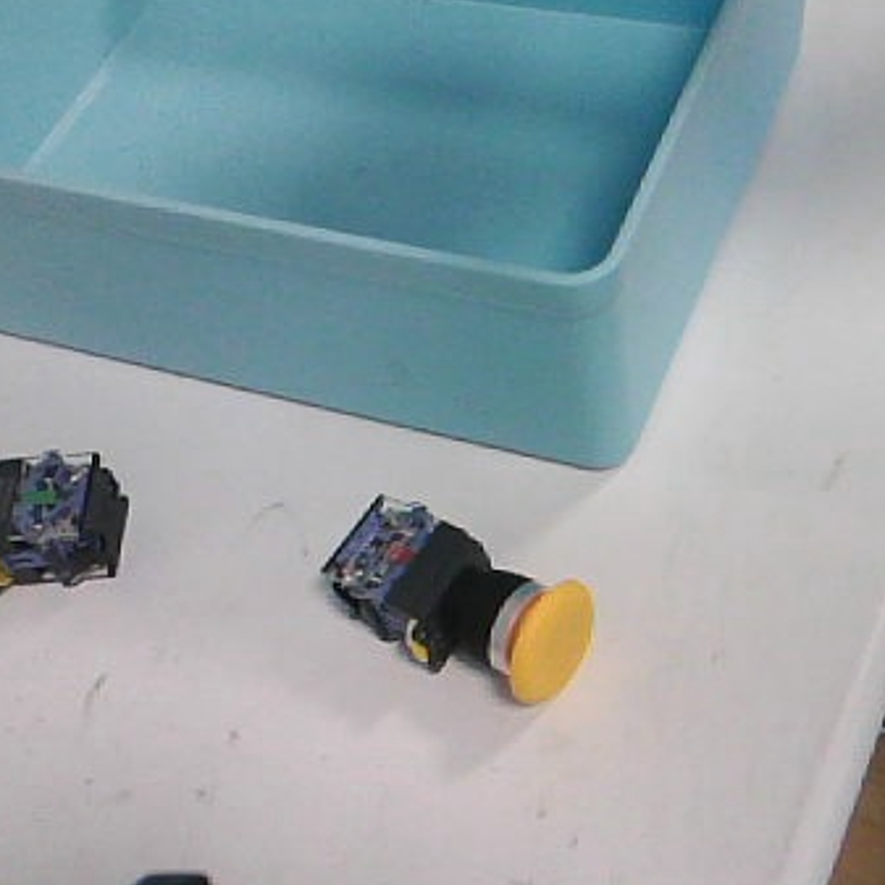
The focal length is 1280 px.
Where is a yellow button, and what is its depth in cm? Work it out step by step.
Pixel: (555, 628)
Endpoints: (529, 702), (570, 580)
Apparent size = √((570 - 529)² + (702 - 580)²) = 129 px
Physical size ≈ 3.8 cm
Distance from the camera = focal length · physical size / apparent size = 1280 · 3.8 / 129 = 37.7 cm
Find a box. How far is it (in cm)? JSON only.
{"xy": [431, 208], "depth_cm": 49.1}
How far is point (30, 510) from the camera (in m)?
0.418
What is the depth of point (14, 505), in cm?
41.9
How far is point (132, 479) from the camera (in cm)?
45.3
